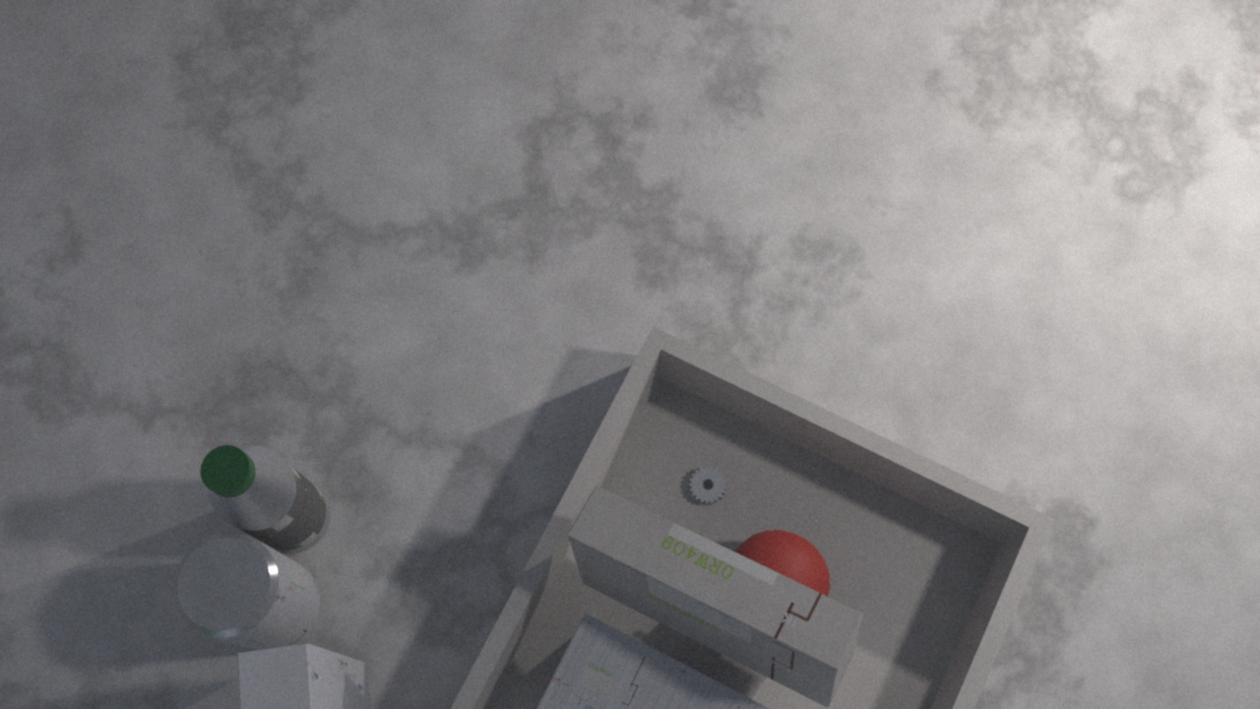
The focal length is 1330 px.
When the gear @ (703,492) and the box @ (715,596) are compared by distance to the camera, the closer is the box.
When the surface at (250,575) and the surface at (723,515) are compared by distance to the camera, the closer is the surface at (250,575).
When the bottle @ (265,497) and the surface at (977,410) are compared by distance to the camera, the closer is the bottle @ (265,497).
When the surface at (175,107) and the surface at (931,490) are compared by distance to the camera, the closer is the surface at (931,490).
